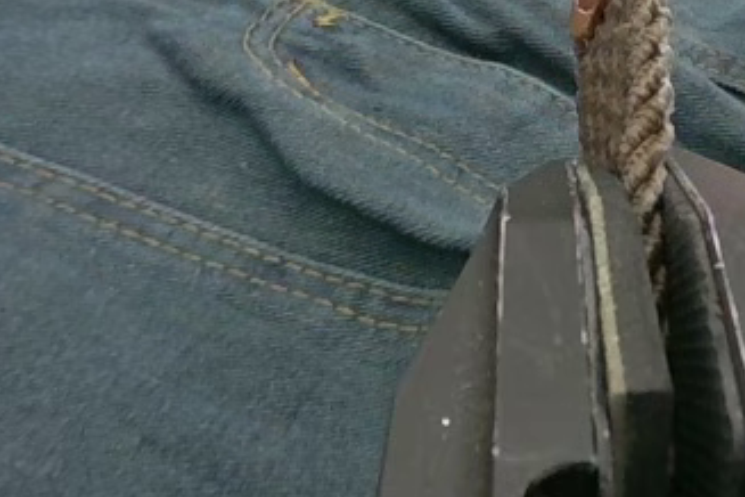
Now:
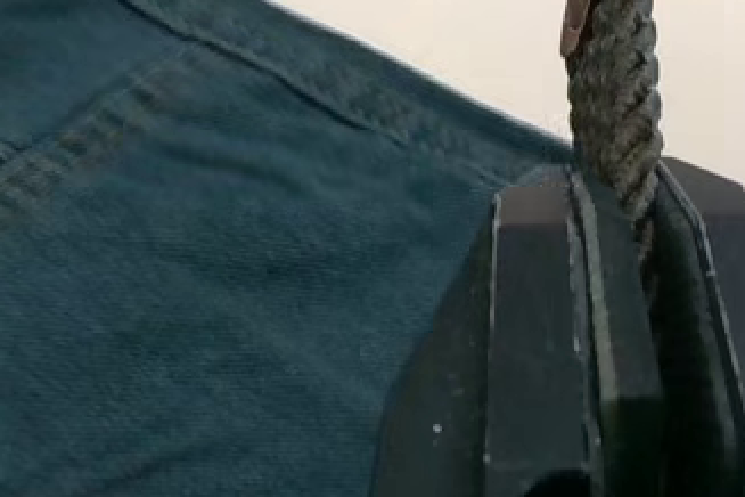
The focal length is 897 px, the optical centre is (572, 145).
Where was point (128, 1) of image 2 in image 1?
out of view
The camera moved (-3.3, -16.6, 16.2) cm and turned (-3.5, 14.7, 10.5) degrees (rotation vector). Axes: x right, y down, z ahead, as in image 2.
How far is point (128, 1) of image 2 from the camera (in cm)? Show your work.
In image 1: out of view, so can't triangulate
Depth by eye ~ 24.9 cm
